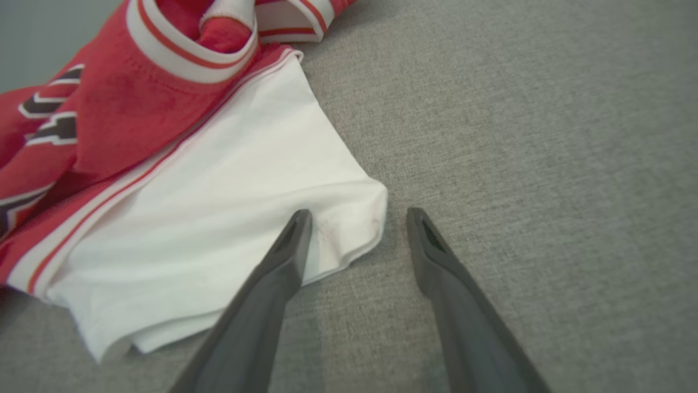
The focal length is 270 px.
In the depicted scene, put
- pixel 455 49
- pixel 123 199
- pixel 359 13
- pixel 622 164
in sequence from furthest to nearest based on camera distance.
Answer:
pixel 359 13, pixel 455 49, pixel 123 199, pixel 622 164

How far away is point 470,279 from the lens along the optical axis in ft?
0.246

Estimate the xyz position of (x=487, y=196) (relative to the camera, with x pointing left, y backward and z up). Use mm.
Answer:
(-51, -98, -1)

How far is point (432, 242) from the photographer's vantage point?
0.287 feet

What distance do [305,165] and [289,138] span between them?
1.8cm

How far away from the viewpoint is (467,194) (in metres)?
0.100

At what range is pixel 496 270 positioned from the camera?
0.087 metres

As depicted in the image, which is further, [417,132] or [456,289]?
[417,132]

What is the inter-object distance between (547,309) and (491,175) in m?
0.048

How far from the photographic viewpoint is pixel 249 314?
0.212 ft

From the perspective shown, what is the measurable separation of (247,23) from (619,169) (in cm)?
16.3

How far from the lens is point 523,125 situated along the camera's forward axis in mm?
110

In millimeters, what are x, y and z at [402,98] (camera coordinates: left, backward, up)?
(-26, -130, 47)

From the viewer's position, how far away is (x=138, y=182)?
11.8cm

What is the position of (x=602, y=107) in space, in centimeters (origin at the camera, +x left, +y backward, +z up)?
(-10.5, -10.7, 3.6)

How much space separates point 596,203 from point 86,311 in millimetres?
185

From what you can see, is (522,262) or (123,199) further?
(123,199)

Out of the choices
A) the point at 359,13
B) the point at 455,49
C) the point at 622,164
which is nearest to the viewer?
the point at 622,164

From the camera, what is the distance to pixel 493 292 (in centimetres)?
8.4

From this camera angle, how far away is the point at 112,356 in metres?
0.088

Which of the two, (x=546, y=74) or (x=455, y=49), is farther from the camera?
(x=455, y=49)

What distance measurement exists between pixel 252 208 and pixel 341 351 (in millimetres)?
60
